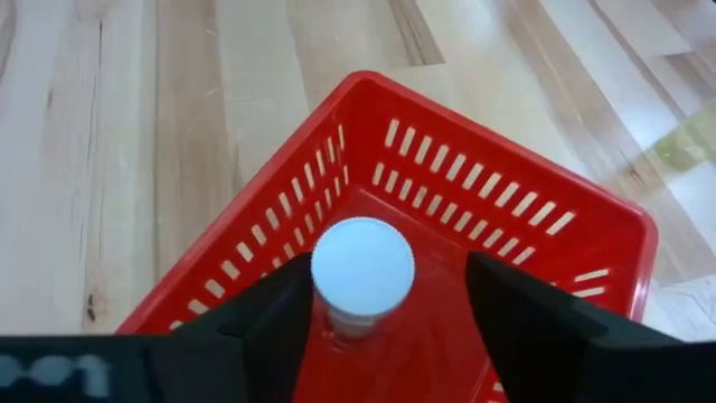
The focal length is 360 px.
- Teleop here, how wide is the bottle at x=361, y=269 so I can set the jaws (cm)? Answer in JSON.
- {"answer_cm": 2.9}
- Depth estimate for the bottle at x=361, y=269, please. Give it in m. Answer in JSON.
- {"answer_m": 0.102}
